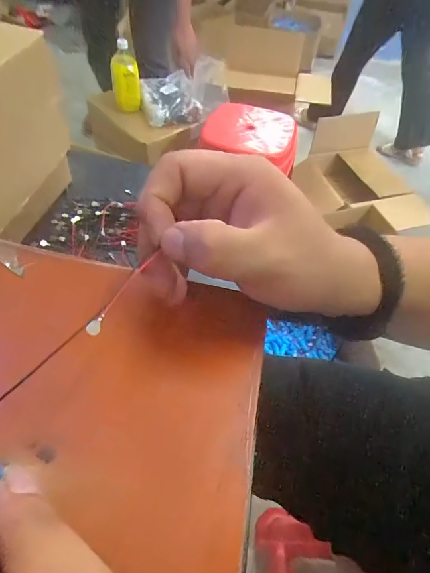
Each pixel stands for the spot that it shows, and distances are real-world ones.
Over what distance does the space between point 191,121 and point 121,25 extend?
0.600m

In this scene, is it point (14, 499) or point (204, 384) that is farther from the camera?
point (204, 384)

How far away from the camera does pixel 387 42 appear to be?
167.7cm

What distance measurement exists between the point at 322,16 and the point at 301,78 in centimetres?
98.5

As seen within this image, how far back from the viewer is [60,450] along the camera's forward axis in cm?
16.5

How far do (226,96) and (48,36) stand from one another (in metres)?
1.457

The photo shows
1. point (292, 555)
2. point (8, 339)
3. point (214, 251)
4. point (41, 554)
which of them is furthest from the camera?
point (292, 555)

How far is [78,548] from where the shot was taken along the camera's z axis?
0.365 ft

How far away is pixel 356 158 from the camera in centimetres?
157.4

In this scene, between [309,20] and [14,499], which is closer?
[14,499]

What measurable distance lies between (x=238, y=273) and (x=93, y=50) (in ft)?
5.942

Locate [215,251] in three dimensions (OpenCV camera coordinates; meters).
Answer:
(0.000, -0.014, 0.151)

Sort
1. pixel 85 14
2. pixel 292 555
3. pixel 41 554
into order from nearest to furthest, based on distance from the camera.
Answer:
pixel 41 554 → pixel 292 555 → pixel 85 14

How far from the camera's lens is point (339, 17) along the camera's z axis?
6.756ft

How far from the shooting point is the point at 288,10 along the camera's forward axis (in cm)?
193.9

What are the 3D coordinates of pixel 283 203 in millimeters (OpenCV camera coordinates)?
(31, -38, 169)

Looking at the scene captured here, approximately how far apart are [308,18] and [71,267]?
2.324 meters

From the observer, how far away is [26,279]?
8.56 inches

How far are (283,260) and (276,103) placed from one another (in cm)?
119.8

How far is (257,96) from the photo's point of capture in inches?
45.38

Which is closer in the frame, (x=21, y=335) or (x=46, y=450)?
(x=46, y=450)

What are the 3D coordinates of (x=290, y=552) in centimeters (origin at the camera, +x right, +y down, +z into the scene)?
(13.3, 47.0, 65.3)

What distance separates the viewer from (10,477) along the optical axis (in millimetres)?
133
